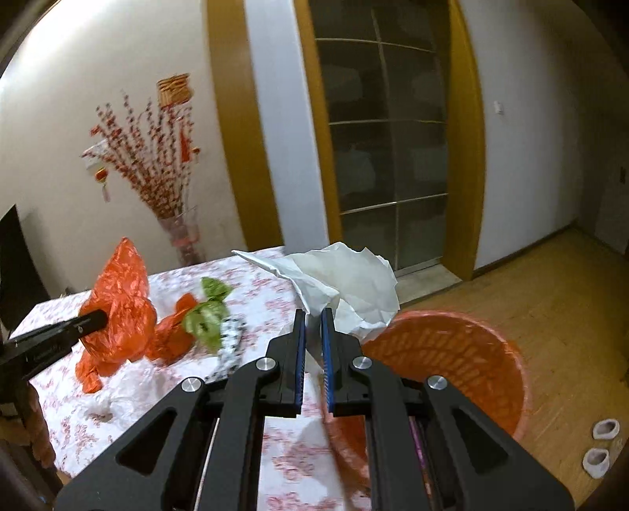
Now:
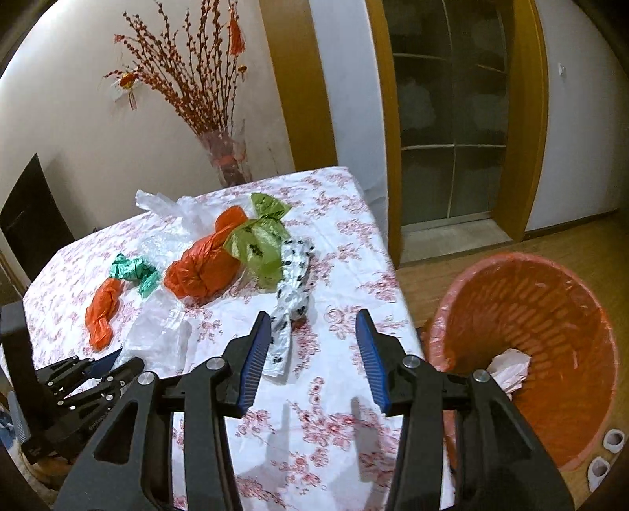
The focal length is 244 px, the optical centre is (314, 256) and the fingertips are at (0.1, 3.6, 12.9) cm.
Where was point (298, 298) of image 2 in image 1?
[232, 360]
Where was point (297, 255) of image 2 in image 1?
[232, 330]
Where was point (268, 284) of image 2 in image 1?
[213, 350]
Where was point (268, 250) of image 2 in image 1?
[212, 327]
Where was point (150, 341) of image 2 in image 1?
[132, 390]
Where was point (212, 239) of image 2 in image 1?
[173, 319]
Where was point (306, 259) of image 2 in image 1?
[238, 332]
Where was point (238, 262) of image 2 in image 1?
[191, 335]
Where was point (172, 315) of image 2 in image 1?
[146, 373]
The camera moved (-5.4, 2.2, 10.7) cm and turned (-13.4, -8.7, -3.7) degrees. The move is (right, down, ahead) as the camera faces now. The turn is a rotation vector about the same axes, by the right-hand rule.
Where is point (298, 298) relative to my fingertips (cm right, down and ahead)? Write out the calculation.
Same point in image 1: (232, 360)
Lens distortion: too large to triangulate
Depth ≈ 21.6 cm
Right of the camera = (x − centre x) × depth ÷ focal length = (298 − 314) × 21.6 ÷ 244 = -1.4 cm
Down from the camera = (y − centre y) × depth ÷ focal length = (298 − 256) × 21.6 ÷ 244 = 3.7 cm
From the fingertips = (right, down, depth) − fingertips = (-1.4, 3.7, 21.6) − (0.1, 3.6, 12.9) = (-1.5, 0.1, 8.7) cm
If I closed now, would that point be between the fingertips? no
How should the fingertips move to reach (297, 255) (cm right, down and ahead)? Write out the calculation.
Same point in image 1: (232, 330)
Lens distortion: too large to triangulate
Depth ≈ 26.2 cm
Right of the camera = (x − centre x) × depth ÷ focal length = (297 − 314) × 26.2 ÷ 244 = -1.8 cm
Down from the camera = (y − centre y) × depth ÷ focal length = (255 − 256) × 26.2 ÷ 244 = -0.1 cm
From the fingertips = (right, down, depth) − fingertips = (-1.8, -0.1, 26.2) − (0.1, 3.6, 12.9) = (-1.9, -3.7, 13.3) cm
If I closed now, would that point be between the fingertips? no
